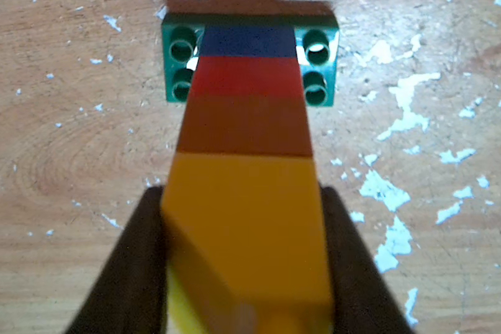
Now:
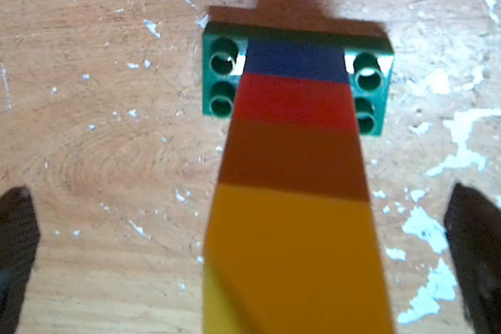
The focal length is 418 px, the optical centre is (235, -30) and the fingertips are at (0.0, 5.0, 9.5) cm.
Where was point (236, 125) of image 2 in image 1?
[193, 103]
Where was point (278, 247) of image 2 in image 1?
[227, 202]
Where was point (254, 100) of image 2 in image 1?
[209, 79]
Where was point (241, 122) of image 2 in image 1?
[197, 99]
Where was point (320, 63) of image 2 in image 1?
[272, 43]
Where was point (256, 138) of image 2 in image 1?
[211, 112]
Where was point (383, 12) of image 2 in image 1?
out of view
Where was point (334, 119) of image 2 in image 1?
[283, 90]
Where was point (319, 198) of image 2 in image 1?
[269, 159]
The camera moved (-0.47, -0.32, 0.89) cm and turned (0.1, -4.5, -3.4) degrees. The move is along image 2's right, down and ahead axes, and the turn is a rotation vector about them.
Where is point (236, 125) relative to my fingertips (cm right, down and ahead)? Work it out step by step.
Match in image 1: (193, 103)
Lens distortion: small
Without the rotation = (193, 103) rotated by (-0.1, 4.5, 3.4) degrees = (218, 101)
Parallax in y = 101 - 125 = -24 px
Pixels from centre = 101 - (-30) = 131 px
Depth = (focal length * move down - pixels from centre * move ahead) / parallax = (418 * (-0.32) - 131 * 0.89) / (-24) = (-133.76 - 116.59) / (-24) = -250.35 / (-24) = 10.4 cm
Right of the camera: about 0.0 cm
Down from the camera: about 3.6 cm
From the fingertips = (right, down, depth) - fingertips = (0.0, 3.6, 10.4) - (0.0, 5.0, 9.5) = (0.0, -1.4, 0.9) cm
Between the fingers? no
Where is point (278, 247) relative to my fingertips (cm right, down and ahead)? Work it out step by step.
Match in image 1: (227, 202)
Lens distortion: small
Without the rotation = (227, 202) rotated by (-0.1, 4.5, 3.4) degrees = (246, 203)
Parallax in y = 203 - 247 = -44 px
Pixels from centre = 203 - (-30) = 233 px
Depth = (focal length * move down - pixels from centre * move ahead) / parallax = (418 * (-0.32) - 233 * 0.89) / (-44) = (-133.76 - 207.37) / (-44) = -341.13 / (-44) = 7.8 cm
Right of the camera: about 0.8 cm
Down from the camera: about 4.8 cm
From the fingertips = (right, down, depth) - fingertips = (0.8, 4.8, 7.8) - (0.0, 5.0, 9.5) = (0.8, -0.2, -1.7) cm
Between the fingers? maybe
